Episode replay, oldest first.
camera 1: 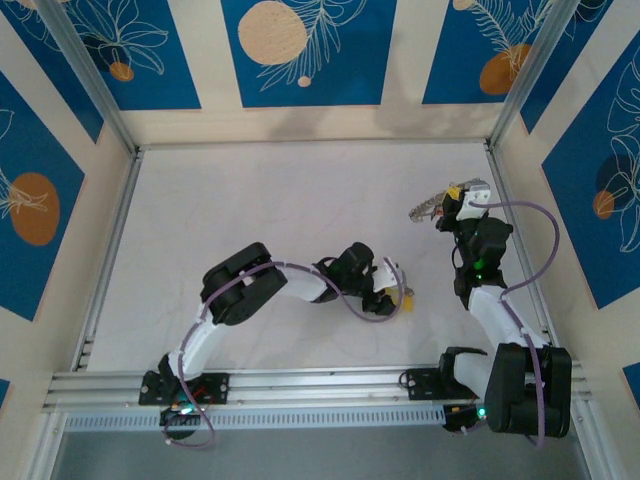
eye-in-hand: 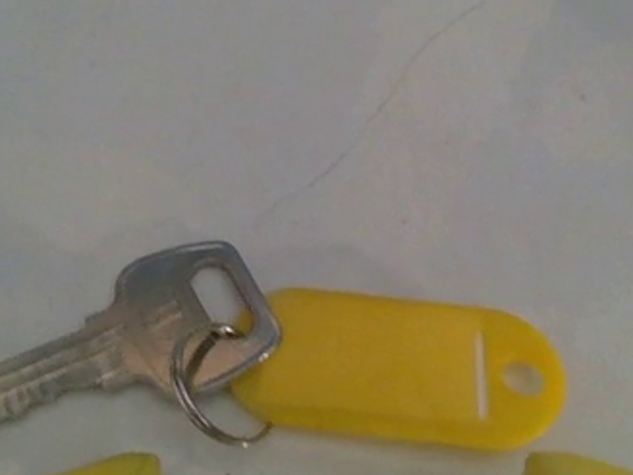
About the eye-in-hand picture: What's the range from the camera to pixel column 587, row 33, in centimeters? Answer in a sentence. The distance between the lens and pixel column 587, row 33 is 16.0 cm.
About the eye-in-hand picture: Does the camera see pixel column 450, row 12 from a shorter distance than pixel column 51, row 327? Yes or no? no
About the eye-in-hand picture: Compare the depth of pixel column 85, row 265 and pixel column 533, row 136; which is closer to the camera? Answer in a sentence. In the comparison between pixel column 85, row 265 and pixel column 533, row 136, the closer to the camera is pixel column 85, row 265.
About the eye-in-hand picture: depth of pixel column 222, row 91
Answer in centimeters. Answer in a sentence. Looking through the camera, pixel column 222, row 91 is about 13.8 cm away.
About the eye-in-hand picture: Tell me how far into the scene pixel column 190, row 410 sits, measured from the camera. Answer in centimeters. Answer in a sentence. From the lens, pixel column 190, row 410 is about 10.5 cm away.
